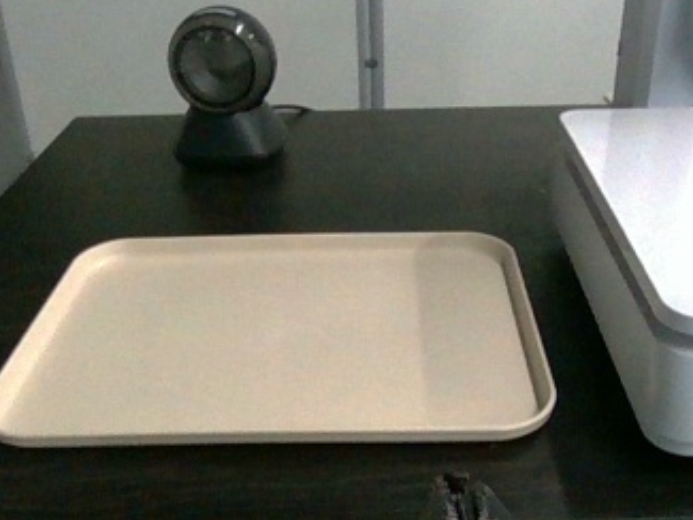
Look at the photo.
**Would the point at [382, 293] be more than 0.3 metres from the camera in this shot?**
yep

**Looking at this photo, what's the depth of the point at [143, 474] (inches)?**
16.5 inches

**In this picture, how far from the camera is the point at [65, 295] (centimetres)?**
56.1 centimetres

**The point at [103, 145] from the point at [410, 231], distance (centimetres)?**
34.5 centimetres

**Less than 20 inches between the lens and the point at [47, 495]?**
yep

